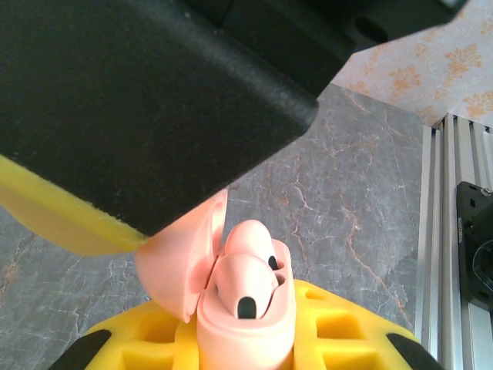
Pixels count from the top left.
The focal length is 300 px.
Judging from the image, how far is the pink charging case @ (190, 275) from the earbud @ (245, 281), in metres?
0.011 m

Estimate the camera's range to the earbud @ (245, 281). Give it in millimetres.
56 mm

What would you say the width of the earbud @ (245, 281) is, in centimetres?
1.3 cm

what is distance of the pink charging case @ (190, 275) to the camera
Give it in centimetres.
5.9 cm

